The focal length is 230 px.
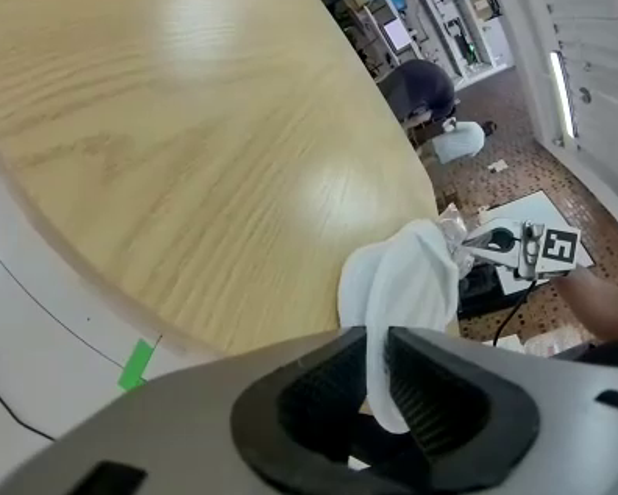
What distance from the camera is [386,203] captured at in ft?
0.864

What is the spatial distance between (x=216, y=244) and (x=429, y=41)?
3.722m

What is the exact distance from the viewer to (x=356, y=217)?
0.199 meters

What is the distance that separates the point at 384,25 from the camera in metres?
1.818

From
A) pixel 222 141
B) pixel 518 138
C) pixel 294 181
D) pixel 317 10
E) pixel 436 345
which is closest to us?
pixel 436 345

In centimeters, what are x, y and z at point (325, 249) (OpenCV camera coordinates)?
(1.0, 0.1, 15.7)

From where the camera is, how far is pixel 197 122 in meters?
0.109

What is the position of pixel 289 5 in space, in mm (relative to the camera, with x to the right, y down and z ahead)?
(-50, -317, 228)

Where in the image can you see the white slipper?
(397,284)

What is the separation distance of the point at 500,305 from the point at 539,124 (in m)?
3.271

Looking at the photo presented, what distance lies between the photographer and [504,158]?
303.1 cm

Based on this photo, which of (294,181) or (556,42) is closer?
(294,181)

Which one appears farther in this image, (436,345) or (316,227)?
(316,227)

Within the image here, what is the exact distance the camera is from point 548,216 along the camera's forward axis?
163.4 cm

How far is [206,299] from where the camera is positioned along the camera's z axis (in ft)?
0.312

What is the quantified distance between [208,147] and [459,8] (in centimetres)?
379.2

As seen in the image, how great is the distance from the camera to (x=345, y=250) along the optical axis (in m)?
0.173

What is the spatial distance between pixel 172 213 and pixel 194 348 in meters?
0.052
